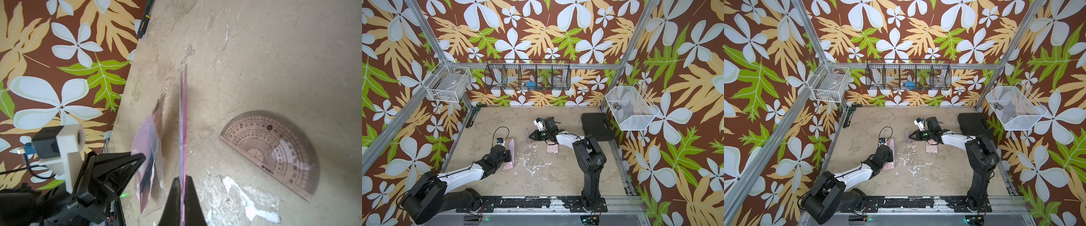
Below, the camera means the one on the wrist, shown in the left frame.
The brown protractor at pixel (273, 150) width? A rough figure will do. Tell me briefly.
Best guess: 5 cm.
